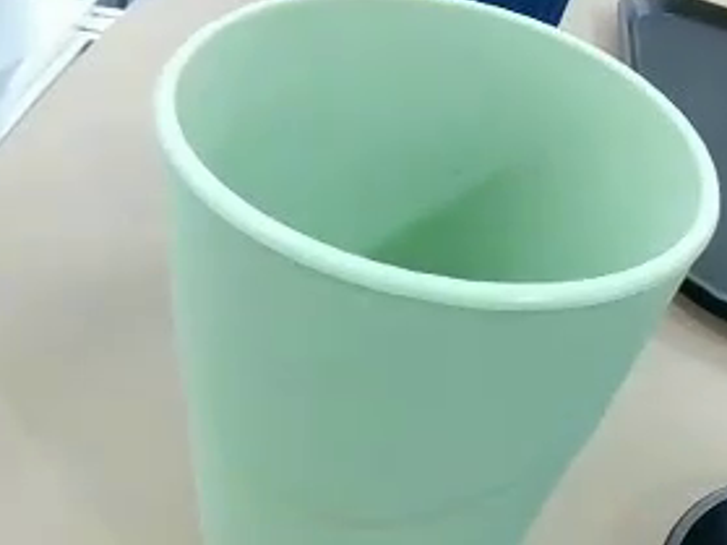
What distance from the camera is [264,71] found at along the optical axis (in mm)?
168

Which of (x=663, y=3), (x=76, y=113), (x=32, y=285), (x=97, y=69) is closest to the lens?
(x=32, y=285)

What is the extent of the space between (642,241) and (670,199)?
0.011m

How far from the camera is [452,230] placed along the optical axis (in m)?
0.200

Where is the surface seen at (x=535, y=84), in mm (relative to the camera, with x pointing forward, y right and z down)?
(178, 33, -37)

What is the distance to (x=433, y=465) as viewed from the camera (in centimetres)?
13.6

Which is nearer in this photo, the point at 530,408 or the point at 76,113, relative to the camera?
the point at 530,408

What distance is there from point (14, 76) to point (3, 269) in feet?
1.307

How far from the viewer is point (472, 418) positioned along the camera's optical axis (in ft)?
0.420

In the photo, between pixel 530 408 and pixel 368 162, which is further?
pixel 368 162

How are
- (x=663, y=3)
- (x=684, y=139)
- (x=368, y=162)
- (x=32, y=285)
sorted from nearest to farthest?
(x=684, y=139) → (x=368, y=162) → (x=32, y=285) → (x=663, y=3)

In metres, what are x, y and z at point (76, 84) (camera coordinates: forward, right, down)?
(0.443, -0.140, -0.094)

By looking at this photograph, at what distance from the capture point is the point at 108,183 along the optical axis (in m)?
0.385

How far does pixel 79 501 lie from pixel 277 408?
158 mm

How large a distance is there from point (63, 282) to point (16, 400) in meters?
0.058

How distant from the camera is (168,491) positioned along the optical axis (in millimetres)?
274

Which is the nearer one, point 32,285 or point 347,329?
point 347,329

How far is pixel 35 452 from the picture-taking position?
27.8cm

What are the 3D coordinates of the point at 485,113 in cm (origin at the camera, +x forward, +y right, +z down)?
(18.5, 2.4, -3.2)

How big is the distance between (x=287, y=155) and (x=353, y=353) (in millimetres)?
73

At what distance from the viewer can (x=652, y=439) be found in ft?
1.039

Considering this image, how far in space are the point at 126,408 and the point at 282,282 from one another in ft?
0.643

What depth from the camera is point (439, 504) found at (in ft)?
0.473
